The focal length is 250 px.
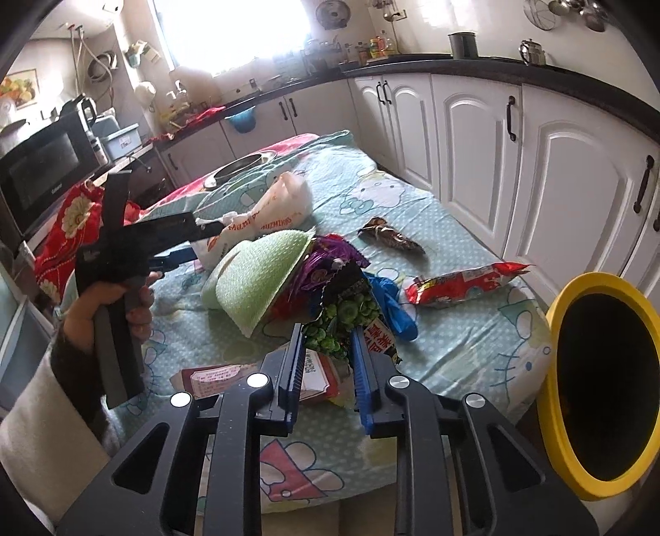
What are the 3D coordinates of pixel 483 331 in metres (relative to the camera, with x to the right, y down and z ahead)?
(0.115, 0.045, 0.158)

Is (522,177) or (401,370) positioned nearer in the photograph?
(401,370)

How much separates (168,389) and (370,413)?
21.3 centimetres

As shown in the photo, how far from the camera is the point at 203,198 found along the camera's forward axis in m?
0.445

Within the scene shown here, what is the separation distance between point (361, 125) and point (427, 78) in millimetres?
842

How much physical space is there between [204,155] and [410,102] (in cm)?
122.4

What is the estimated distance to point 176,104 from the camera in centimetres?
132.0

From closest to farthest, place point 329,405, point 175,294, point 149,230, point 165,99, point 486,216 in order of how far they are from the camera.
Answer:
point 329,405 < point 149,230 < point 175,294 < point 486,216 < point 165,99

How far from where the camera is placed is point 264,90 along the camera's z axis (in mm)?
1521

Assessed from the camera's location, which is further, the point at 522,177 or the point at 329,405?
the point at 522,177

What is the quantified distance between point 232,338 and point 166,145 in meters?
1.596

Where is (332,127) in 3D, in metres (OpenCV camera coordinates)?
(0.030, -0.935, 1.462)

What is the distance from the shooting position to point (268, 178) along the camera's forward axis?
428 millimetres

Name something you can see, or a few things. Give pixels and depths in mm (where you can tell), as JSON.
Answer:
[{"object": "yellow-rimmed bin", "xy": [554, 371]}, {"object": "brown wrapper", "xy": [392, 237], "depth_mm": 243}, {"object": "green mesh sponge", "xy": [256, 284]}, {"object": "purple wrapper", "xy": [325, 256], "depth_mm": 178}, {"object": "red snack packet", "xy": [458, 284], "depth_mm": 182}, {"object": "green snack wrapper", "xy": [346, 317], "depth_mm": 129}]

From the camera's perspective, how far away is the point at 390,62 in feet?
2.908

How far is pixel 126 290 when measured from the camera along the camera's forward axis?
0.577 feet

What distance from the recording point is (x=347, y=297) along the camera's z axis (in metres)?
0.133

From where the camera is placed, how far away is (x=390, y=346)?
0.142m
